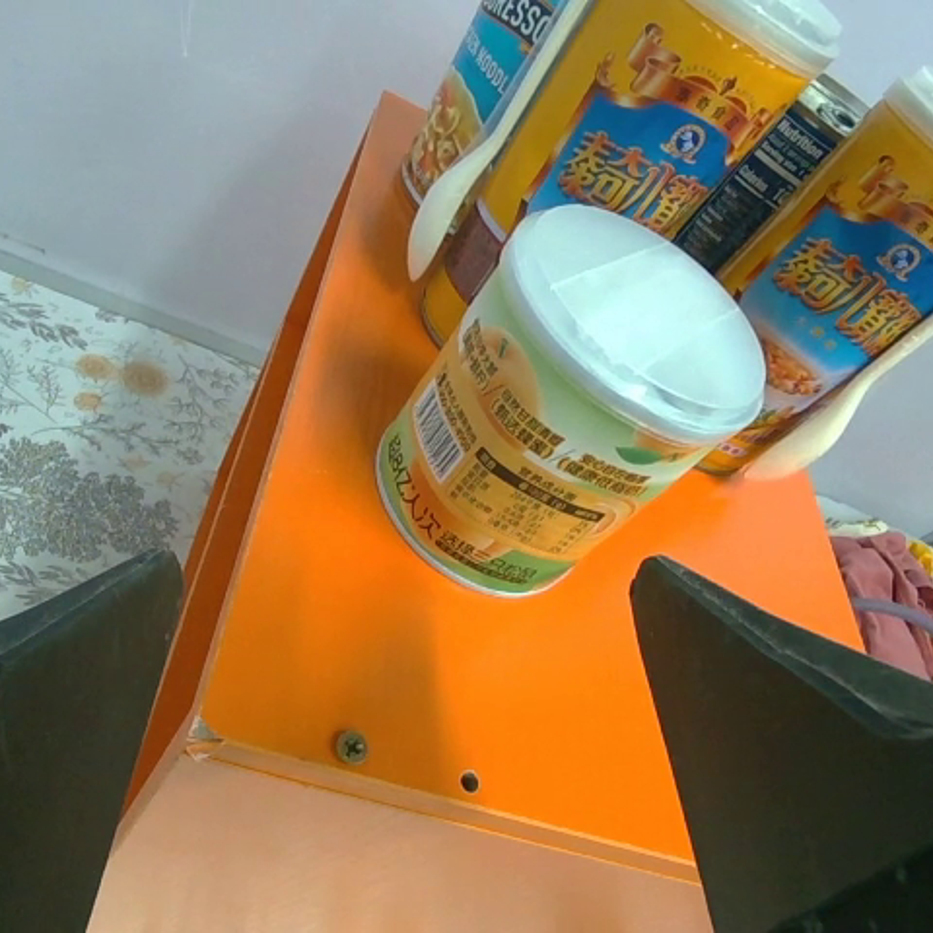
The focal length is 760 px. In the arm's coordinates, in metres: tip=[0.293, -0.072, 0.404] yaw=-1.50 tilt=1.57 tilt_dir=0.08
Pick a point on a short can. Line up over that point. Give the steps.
Short can: pixel (578, 399)
Spot straight below the gripper: (309, 673)
Gap right in the picture ≈ 0.032 m
Gap up in the picture ≈ 0.040 m
Picture right, in the arm's axes = (cos(yaw), sin(yaw)) = (cos(-1.50), sin(-1.50)) = (0.071, -0.997)
Picture up, in the arm's axes = (-sin(yaw), cos(yaw)) = (0.997, 0.071)
Move = gap right × picture right + gap up × picture up = 0.032 × (0.071, -0.997) + 0.040 × (0.997, 0.071) = (0.042, -0.029) m
Target = tip + move = (0.293, -0.072) + (0.042, -0.029) = (0.335, -0.101) m
Distance to move = √(0.042² + (-0.029)²) = 0.051 m
Already lined up (within 0.02 m)? 0.051 ≥ 0.02, so no
